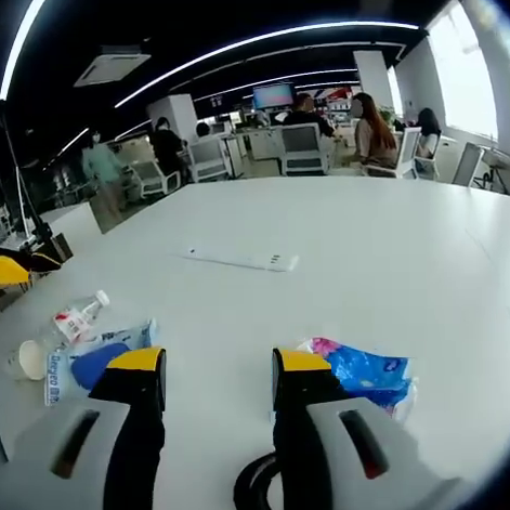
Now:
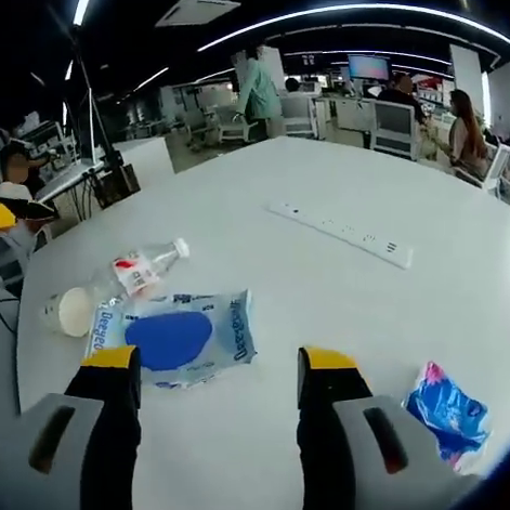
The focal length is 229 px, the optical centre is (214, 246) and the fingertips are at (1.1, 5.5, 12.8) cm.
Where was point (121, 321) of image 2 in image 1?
[67, 360]
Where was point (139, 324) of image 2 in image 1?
[79, 360]
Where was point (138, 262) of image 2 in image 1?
[70, 314]
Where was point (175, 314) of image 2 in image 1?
[104, 348]
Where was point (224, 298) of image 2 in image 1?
[137, 329]
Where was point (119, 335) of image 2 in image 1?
[67, 371]
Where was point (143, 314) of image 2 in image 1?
[82, 353]
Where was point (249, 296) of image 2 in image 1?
[154, 323]
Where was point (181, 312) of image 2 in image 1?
[108, 345]
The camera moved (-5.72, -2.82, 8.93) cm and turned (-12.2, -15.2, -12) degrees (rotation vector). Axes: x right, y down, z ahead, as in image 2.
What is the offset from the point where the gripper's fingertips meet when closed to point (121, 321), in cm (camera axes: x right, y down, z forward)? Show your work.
Same point in image 1: (67, 360)
Lens distortion: too large to triangulate
Estimated depth ≈ 28.2 cm
Right of the camera ≈ -12.7 cm
Down from the camera ≈ 10.2 cm
Offset = (right, down, depth) - fingertips = (-12.7, 10.2, 28.2) - (1.1, 5.5, 12.8) = (-13.8, 4.7, 15.4) cm
Between the fingers? no
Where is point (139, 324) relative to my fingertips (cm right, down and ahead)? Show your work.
Same point in image 1: (79, 360)
Lens distortion: too large to triangulate
Estimated depth ≈ 27.3 cm
Right of the camera ≈ -9.8 cm
Down from the camera ≈ 10.2 cm
Offset = (right, down, depth) - fingertips = (-9.8, 10.2, 27.3) - (1.1, 5.5, 12.8) = (-10.9, 4.7, 14.5) cm
Between the fingers? no
